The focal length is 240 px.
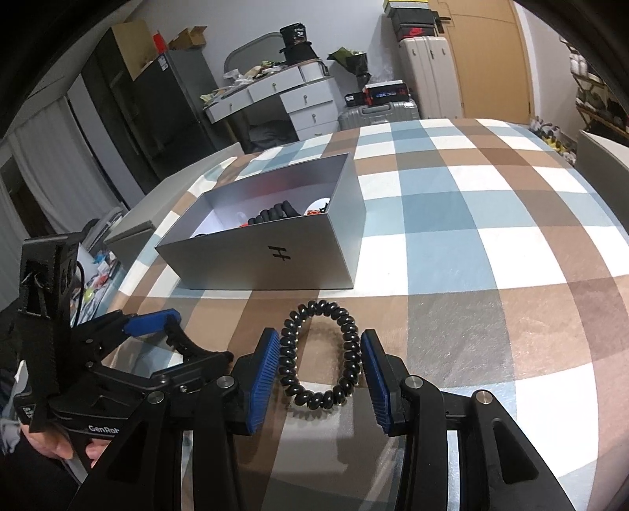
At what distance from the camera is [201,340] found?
0.597ft

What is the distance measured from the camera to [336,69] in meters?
1.370

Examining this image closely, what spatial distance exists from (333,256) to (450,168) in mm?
209

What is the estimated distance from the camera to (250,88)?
125.9cm

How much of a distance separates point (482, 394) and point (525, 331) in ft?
0.253

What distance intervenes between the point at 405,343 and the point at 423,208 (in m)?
0.136

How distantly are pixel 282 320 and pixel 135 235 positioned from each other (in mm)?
475

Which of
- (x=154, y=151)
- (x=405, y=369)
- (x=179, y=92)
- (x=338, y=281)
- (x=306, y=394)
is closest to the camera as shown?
(x=405, y=369)

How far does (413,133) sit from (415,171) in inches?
6.31

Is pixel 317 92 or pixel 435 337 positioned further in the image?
pixel 317 92

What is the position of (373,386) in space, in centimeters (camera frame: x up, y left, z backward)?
(-4.5, -2.0, -8.6)

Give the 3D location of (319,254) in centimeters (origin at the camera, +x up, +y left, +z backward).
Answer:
(1.1, 0.1, -14.9)

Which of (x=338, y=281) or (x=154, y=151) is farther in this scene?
(x=154, y=151)

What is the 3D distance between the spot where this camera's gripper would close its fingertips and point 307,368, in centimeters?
2.6

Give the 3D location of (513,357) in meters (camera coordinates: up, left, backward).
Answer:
(-0.047, -0.107, -0.097)

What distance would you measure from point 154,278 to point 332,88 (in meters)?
1.620

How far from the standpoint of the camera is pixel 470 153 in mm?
257

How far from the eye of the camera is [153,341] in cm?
20.1

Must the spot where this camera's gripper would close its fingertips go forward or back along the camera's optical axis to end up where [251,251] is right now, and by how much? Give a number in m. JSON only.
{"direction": "forward", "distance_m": 0.034}

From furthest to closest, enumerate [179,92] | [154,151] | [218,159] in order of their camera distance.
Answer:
[154,151] → [179,92] → [218,159]

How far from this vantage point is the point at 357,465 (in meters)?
0.091

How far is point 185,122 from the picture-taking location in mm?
1463

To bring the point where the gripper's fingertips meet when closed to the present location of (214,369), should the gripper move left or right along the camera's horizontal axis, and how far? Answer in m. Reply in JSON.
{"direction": "left", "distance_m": 0.069}

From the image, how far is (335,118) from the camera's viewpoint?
139.9 cm

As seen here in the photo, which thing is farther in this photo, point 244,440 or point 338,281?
point 338,281

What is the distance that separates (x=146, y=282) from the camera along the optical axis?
296 millimetres

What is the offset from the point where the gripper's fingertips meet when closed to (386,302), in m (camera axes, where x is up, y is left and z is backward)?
(0.017, -0.042, -0.024)
